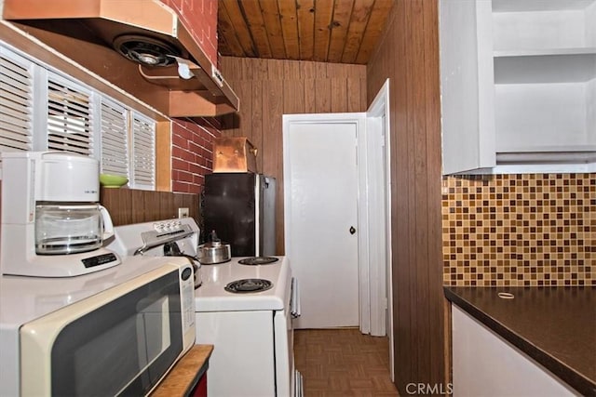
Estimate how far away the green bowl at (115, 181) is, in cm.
125.7
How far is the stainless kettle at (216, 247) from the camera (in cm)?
178.0
